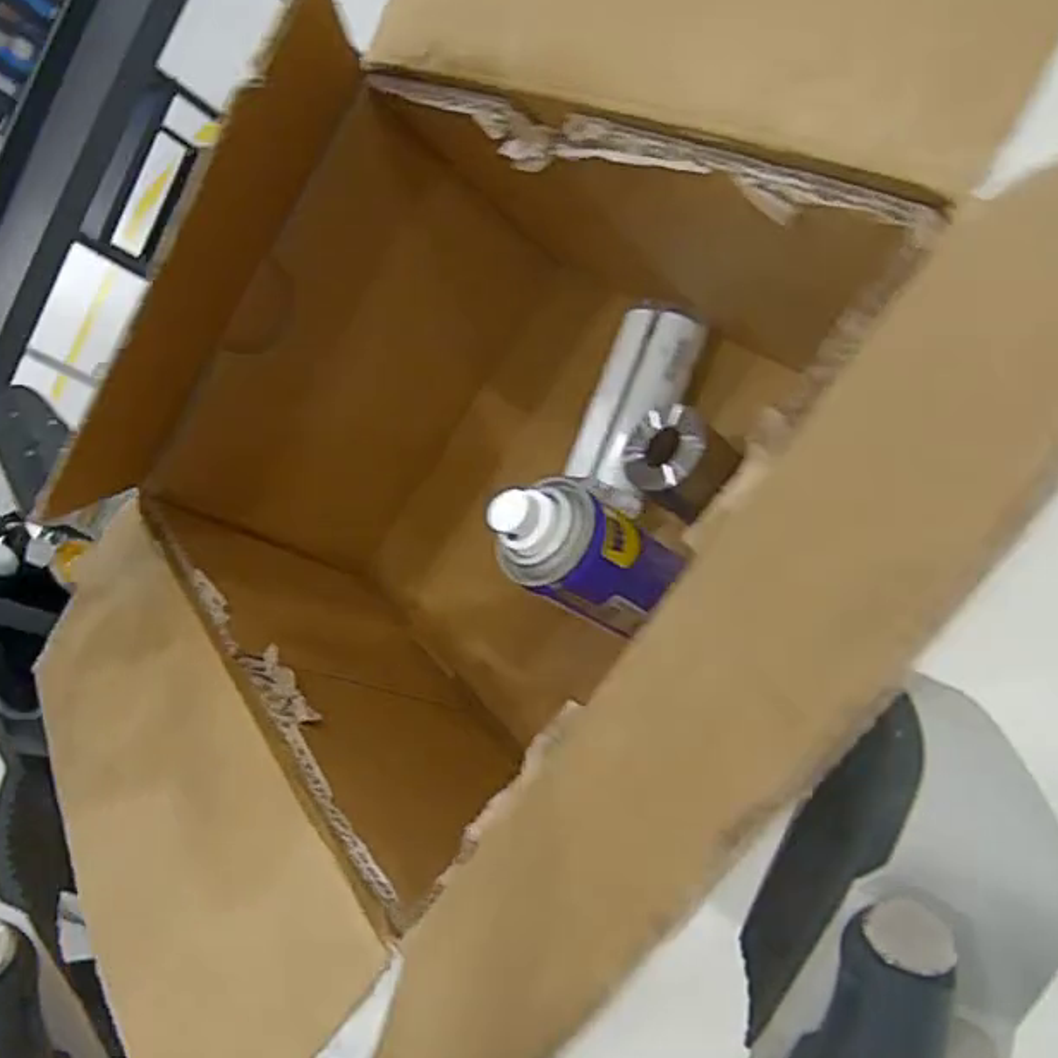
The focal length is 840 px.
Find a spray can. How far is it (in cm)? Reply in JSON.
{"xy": [577, 552], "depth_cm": 29.7}
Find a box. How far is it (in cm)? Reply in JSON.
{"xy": [723, 16], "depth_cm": 22.0}
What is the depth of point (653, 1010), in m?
0.339
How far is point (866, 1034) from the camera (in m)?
0.065
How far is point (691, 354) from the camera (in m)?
0.387
